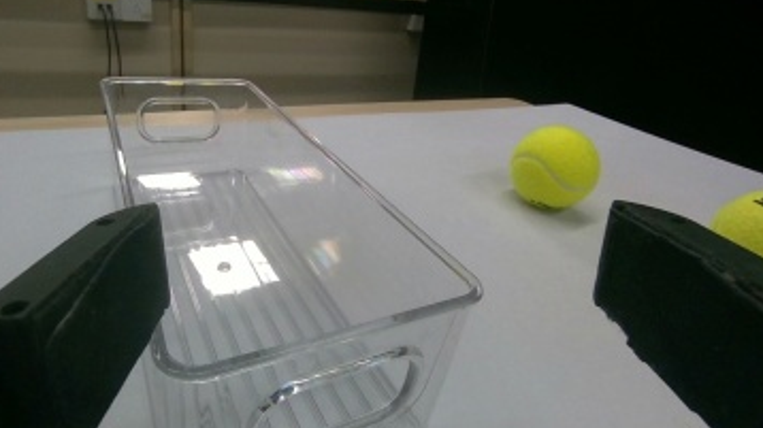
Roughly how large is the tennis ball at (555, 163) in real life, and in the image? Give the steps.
Real size ≈ 6.3 cm
Endpoints: (555, 126), (555, 207)
Size in the image = 207 - 126 = 81 px
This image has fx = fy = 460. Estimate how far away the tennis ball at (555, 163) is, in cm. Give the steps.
Distance = focal length * real size / size in the image = 460 * 6.3 / 81 = 35.8 cm
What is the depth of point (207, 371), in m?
0.112
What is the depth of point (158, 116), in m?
0.328
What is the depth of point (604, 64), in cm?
110.5
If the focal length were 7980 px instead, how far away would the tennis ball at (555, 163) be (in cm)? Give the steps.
Distance = focal length * real size / size in the image = 7980 * 6.3 / 81 = 620.7 cm
